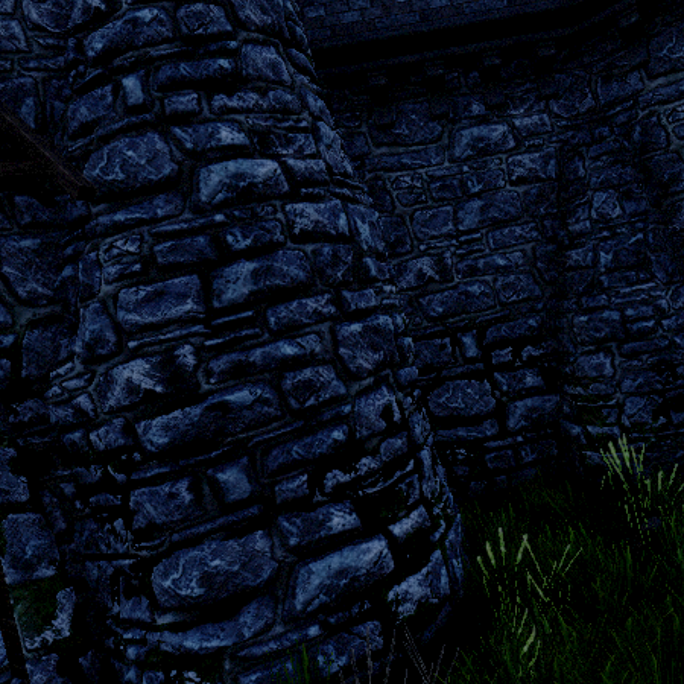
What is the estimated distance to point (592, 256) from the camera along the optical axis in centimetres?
776

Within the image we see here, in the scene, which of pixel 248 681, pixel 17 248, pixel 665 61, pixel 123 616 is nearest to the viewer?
pixel 248 681

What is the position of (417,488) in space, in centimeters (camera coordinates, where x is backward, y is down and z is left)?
(-552, 168, -88)

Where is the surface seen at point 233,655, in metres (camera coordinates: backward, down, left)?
(-4.72, 2.94, 0.99)

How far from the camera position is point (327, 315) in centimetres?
520

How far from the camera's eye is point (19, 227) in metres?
5.60

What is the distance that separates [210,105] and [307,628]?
5.39 m

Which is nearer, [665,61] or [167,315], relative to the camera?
[167,315]

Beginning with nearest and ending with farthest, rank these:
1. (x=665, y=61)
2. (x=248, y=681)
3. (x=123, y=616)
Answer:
(x=248, y=681)
(x=123, y=616)
(x=665, y=61)

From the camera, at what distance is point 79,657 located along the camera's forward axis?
542cm

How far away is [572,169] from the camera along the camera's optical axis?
27.1 feet

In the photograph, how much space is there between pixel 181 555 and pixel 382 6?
28.1 ft

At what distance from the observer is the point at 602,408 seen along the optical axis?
7.45 meters

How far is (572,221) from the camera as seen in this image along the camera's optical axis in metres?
8.17

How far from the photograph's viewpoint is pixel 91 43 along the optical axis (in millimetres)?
5523

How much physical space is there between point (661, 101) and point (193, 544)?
9.42m

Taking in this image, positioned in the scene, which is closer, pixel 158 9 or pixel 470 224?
pixel 158 9

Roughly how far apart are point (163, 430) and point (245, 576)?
1.64 meters

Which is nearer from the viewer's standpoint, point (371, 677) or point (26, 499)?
point (371, 677)

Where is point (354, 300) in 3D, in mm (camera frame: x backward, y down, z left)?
(-5424, -464, -169)

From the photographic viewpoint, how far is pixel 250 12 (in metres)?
5.69

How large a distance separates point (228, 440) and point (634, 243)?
6.90 metres

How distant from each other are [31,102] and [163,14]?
1.71 meters
